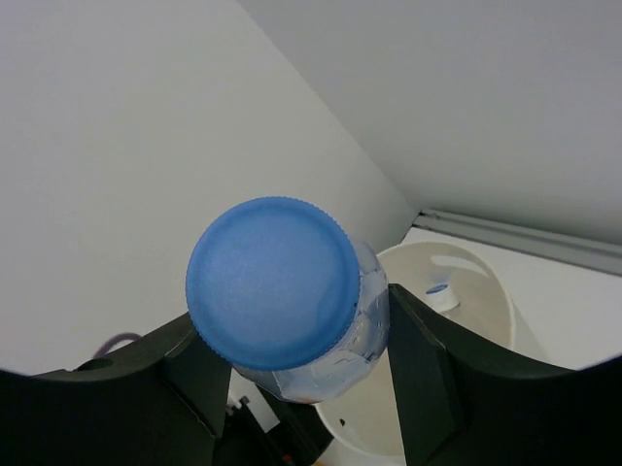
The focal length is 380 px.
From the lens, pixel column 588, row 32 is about 31.1 centimetres away.
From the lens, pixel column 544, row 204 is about 53.2 centimetres away.
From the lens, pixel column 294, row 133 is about 70.2 centimetres away.
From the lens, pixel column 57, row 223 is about 54.4 centimetres away.
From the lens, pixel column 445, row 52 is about 42.3 centimetres away.
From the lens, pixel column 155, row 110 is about 57.9 centimetres away.
